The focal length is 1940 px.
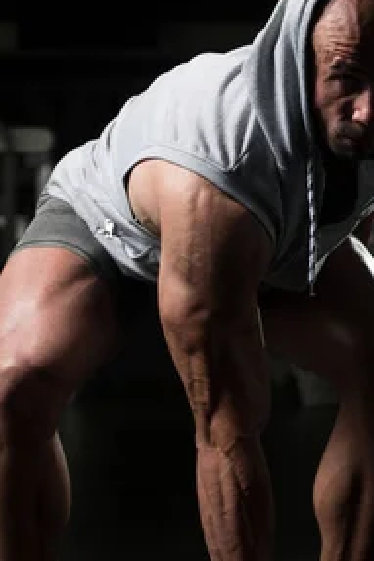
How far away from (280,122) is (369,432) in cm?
45

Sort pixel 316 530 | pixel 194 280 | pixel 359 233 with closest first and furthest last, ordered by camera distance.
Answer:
pixel 194 280
pixel 359 233
pixel 316 530

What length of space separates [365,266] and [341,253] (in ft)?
0.12

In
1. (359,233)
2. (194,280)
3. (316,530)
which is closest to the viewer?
(194,280)

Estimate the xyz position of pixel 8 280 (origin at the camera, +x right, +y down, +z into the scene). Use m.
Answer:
(-0.23, 0.00, 2.49)

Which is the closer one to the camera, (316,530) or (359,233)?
(359,233)

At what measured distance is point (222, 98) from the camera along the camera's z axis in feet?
7.53

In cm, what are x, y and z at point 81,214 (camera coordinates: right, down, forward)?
(-14, -9, 252)

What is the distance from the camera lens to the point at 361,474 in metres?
2.47

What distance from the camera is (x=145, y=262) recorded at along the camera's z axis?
2.45m

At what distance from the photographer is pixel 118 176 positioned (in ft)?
7.97

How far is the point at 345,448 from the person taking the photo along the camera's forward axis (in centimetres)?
249

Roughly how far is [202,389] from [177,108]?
35 centimetres

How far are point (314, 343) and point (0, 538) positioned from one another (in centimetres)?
47

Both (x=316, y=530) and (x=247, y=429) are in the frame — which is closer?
(x=247, y=429)

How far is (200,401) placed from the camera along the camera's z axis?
2246mm

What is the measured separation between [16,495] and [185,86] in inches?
22.2

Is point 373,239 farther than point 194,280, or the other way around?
point 373,239

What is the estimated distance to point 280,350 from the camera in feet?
8.41

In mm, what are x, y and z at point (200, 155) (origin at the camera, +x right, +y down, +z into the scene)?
(16, -144, 2244)

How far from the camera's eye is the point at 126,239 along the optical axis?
8.00 feet

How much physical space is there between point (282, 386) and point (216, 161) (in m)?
9.14

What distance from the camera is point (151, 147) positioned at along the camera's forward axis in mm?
2317
